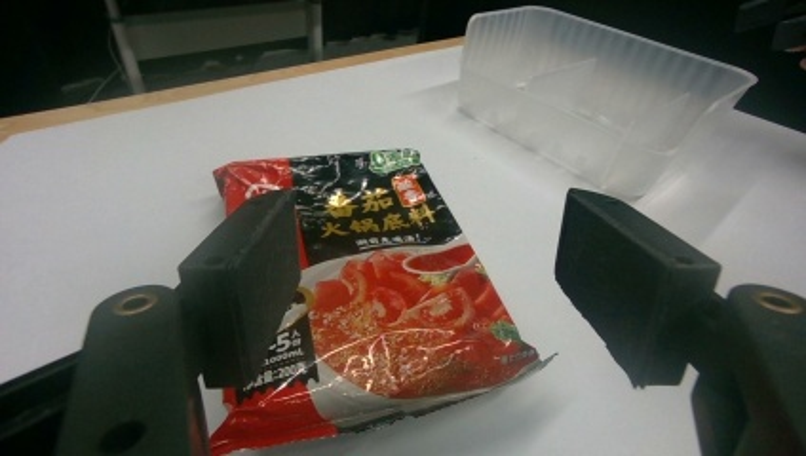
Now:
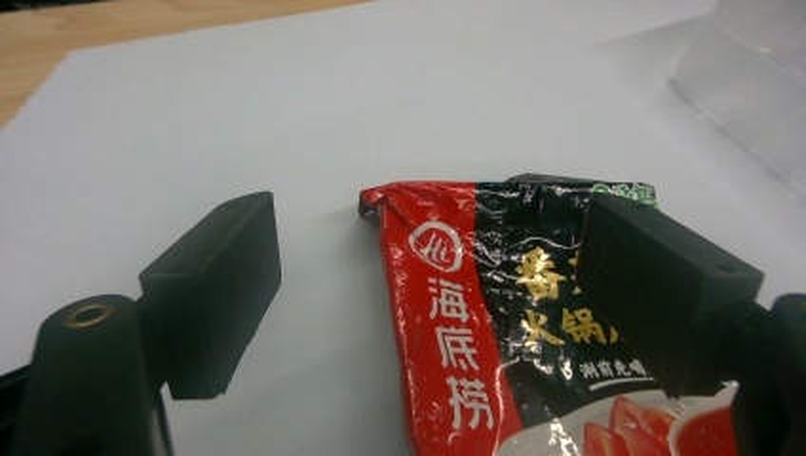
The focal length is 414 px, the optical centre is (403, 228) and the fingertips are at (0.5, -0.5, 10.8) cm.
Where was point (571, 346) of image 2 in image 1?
[353, 234]
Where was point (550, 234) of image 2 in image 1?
[346, 184]
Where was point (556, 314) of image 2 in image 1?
[347, 222]
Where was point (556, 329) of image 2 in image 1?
[345, 228]
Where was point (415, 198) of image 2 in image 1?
[248, 170]
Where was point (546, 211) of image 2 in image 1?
[342, 171]
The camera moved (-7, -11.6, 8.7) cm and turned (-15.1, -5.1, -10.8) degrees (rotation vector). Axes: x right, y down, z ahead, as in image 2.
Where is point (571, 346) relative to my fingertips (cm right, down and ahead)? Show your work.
Same point in image 1: (353, 234)
Lens distortion: small
Without the rotation = (353, 234) rotated by (15.1, 5.1, 10.8) degrees = (399, 117)
Shift in y = 117 - 346 = -229 px
Pixels from centre = 117 - 228 = -111 px
Depth = (focal length * move down - pixels from centre * move ahead) / shift = (414 * (-11.6) - (-111) * 8.7) / (-229) = (-4802.4 - (-965.7)) / (-229) = -3836.7 / (-229) = 16.8 cm
Right of the camera = (x - centre x) * depth / focal length = (571 - 403) * 16.8 / 414 = 6.8 cm
Down from the camera = (y - centre y) * depth / focal length = (346 - 228) * 16.8 / 414 = 4.8 cm
From the fingertips = (right, down, depth) - fingertips = (6.8, 4.8, 16.8) - (0.5, -0.5, 10.8) = (6.3, 5.3, 6.0) cm
Would the fingertips close on that exact spot? no
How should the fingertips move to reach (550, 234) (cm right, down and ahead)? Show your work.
Same point in image 1: (346, 184)
Lens distortion: small
Without the rotation = (346, 184) rotated by (15.1, 5.1, 10.8) degrees = (401, 62)
Shift in y = 62 - 234 = -172 px
Pixels from centre = 62 - 228 = -166 px
Depth = (focal length * move down - pixels from centre * move ahead) / shift = (414 * (-11.6) - (-166) * 8.7) / (-172) = (-4802.4 - (-1444.2)) / (-172) = -3358.2 / (-172) = 19.5 cm
Right of the camera = (x - centre x) * depth / focal length = (550 - 403) * 19.5 / 414 = 6.9 cm
Down from the camera = (y - centre y) * depth / focal length = (234 - 228) * 19.5 / 414 = 0.3 cm
From the fingertips = (right, down, depth) - fingertips = (6.9, 0.3, 19.5) - (0.5, -0.5, 10.8) = (6.4, 0.8, 8.7) cm
Would the fingertips close on that exact spot? no
